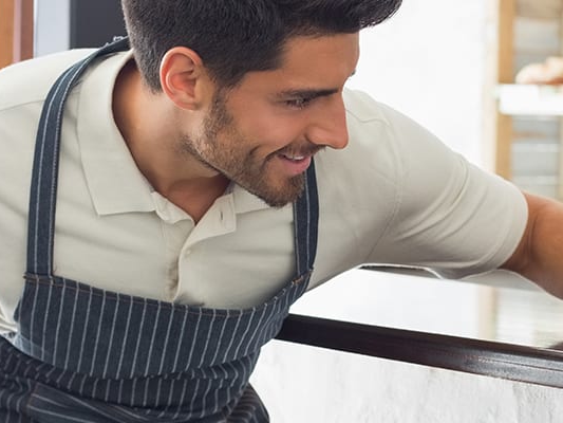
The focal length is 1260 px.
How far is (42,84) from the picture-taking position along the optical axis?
55.4 inches

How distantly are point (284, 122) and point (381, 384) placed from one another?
700 millimetres

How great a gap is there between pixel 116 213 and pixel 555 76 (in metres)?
2.61

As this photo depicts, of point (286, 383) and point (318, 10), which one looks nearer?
point (318, 10)

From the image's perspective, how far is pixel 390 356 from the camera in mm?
1340

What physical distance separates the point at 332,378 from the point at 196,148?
0.71m

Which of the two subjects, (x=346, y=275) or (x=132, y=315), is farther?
(x=346, y=275)

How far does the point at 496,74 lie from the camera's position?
399 cm

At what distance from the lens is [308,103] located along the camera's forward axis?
125 cm

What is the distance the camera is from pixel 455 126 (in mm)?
4287

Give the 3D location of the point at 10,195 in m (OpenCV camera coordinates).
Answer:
(-0.29, -0.02, 1.34)

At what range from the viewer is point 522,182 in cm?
412

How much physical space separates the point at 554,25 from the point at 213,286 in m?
3.07

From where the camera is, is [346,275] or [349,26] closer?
[349,26]

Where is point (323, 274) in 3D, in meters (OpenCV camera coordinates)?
(0.05, 0.07, 1.49)

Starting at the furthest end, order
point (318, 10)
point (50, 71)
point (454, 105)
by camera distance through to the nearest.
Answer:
1. point (454, 105)
2. point (50, 71)
3. point (318, 10)

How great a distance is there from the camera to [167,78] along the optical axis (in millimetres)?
1295

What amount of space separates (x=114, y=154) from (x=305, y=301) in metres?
0.38

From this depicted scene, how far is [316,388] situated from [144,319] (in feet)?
2.09

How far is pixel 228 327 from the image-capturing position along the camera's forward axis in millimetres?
1424

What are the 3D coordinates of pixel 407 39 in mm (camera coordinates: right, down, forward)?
(457, -624, 4563)

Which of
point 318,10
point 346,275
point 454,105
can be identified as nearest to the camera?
point 318,10

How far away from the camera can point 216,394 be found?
1533 mm
